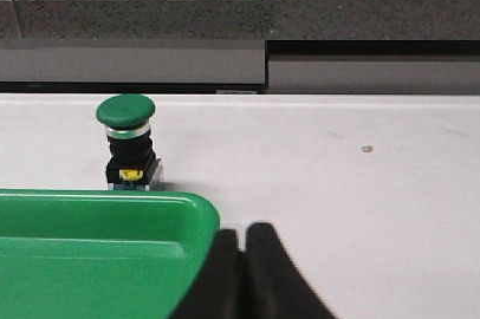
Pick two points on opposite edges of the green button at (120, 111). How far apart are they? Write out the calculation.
Real span: about 3.6 cm
Edge pixels: (97, 111), (154, 111)
Span in the image = 154 - 97 = 57 px
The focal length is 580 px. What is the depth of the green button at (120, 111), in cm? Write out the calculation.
Distance from the camera = focal length * real span / span in the image = 580 * 3.6 / 57 = 36.6 cm
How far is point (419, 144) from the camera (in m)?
0.468
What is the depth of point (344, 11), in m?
0.496
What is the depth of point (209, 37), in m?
0.520
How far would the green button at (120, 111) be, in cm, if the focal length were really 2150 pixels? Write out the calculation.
Distance from the camera = focal length * real span / span in the image = 2150 * 3.6 / 57 = 135.8 cm
